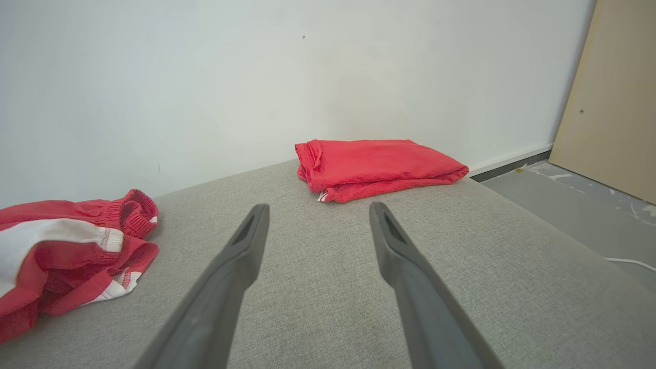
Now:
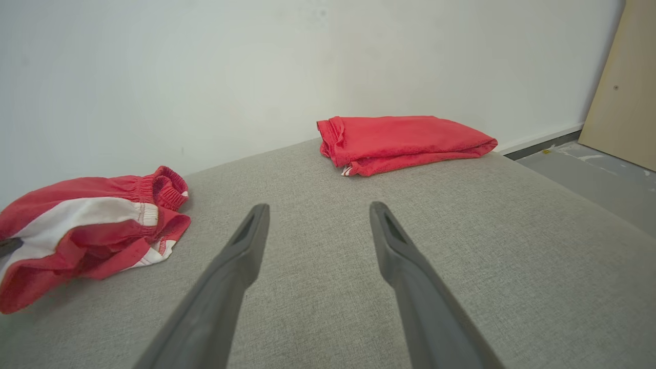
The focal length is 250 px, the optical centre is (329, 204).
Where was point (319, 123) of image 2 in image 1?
[297, 146]
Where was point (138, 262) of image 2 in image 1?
[99, 296]
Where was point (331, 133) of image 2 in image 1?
[309, 157]
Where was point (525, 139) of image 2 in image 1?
[498, 158]
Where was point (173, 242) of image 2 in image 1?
[138, 273]
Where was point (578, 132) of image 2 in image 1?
[548, 152]
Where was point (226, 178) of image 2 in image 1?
[200, 201]
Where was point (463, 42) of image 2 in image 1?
[438, 67]
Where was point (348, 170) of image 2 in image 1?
[324, 196]
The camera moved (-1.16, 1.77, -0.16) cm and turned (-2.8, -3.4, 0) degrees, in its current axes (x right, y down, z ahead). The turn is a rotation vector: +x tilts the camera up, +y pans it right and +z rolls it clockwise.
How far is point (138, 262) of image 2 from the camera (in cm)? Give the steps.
Match in image 1: (99, 296)
Lens distortion: too large to triangulate
Depth by eye ≈ 24.1 cm
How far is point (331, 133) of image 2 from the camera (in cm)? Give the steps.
Match in image 1: (309, 157)
Lens distortion: small
With the camera's turn undone = (309, 157) rotated by (2.8, 3.4, 0) degrees = (324, 144)
Shift in y = 144 - 133 = 11 px
Pixels from centre = 144 - 204 = -60 px
Depth = (focal length · move down - pixels from centre · move ahead) / shift = (250 · 1.77 - (-60) · (-0.16)) / 11 = (442.5 - 9.6) / 11 = 432.9 / 11 = 39.4 cm
